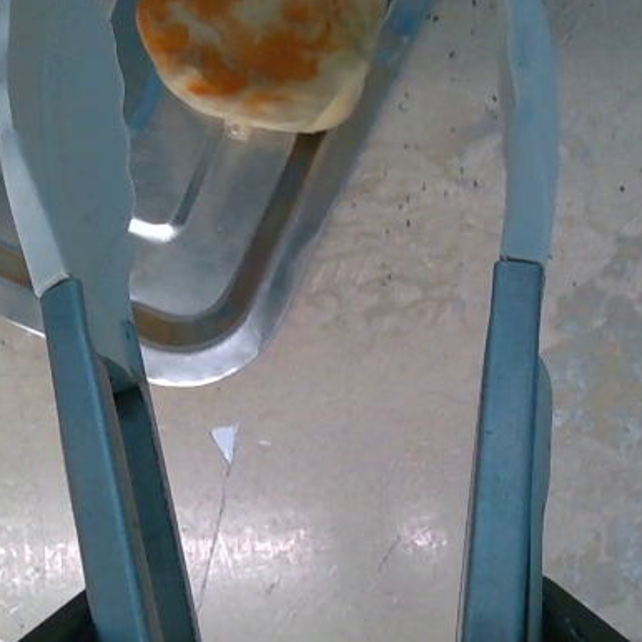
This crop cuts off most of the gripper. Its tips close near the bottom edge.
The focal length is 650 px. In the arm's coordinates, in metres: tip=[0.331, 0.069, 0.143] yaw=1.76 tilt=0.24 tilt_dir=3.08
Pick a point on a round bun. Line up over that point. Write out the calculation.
Round bun: pixel (263, 50)
Going straight down, the gripper lands at: (299, 384)
Offset right in the image ≈ -0.007 m
Offset up in the image ≈ 0.095 m
Image right, in the arm's axes = (cos(yaw), sin(yaw)) = (cos(1.76), sin(1.76)) = (-0.188, 0.982)
Image up, in the arm's axes = (-sin(yaw), cos(yaw)) = (-0.982, -0.188)
Move = offset right · image right + offset up · image up = -0.007 · (-0.188, 0.982) + 0.095 · (-0.982, -0.188) = (-0.092, -0.025) m
New position = tip + move = (0.331, 0.069) + (-0.092, -0.025) = (0.239, 0.044) m
Distance to move = √((-0.092)² + (-0.025)²) = 0.095 m
Lined up already (within 0.02 m)? 0.095 ≥ 0.02, so no
